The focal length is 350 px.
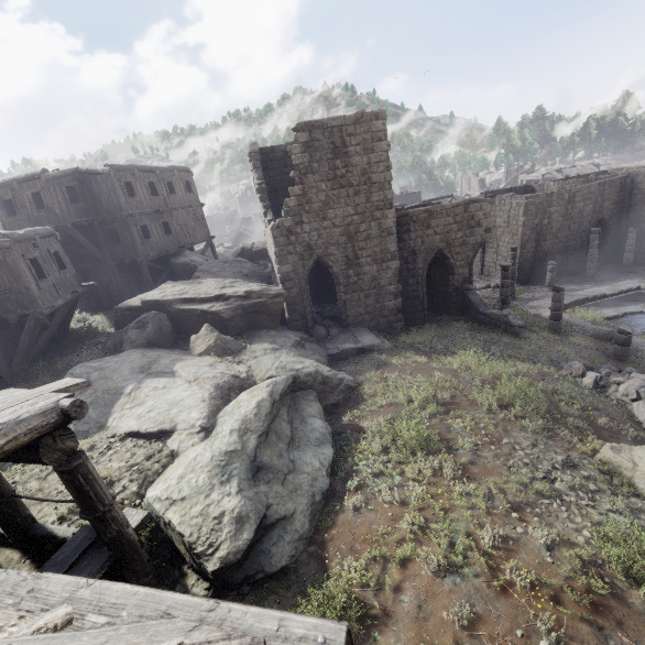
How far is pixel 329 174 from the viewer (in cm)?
1597

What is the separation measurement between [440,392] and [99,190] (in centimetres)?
2293

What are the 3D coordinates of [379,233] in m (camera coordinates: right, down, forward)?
(2.74, -4.31, 17.28)

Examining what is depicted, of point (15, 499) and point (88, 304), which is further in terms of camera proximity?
point (88, 304)

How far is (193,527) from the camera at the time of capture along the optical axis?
240 inches

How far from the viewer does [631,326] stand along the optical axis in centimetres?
2000

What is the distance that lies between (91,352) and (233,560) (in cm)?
1403

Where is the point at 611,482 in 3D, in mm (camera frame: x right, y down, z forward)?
(6535, 3629, 8123)

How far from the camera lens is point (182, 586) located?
6130mm

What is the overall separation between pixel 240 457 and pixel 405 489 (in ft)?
12.1

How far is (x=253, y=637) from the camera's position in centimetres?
119

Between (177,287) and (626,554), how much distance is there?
681 inches

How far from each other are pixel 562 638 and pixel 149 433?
8812 mm

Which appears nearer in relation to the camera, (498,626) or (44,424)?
(44,424)

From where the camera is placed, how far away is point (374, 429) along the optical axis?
10.3 meters

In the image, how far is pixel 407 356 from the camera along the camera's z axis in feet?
50.0

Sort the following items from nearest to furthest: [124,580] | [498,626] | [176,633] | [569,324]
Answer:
[176,633] < [498,626] < [124,580] < [569,324]

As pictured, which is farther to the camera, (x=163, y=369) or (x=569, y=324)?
(x=569, y=324)

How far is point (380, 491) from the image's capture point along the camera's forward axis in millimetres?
7993

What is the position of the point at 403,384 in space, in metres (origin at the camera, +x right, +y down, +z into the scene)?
(2.92, 2.26, 12.83)

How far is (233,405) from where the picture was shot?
30.4 ft

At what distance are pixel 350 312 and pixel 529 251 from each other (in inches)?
736

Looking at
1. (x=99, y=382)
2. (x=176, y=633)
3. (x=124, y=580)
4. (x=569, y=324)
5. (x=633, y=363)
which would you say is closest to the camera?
(x=176, y=633)
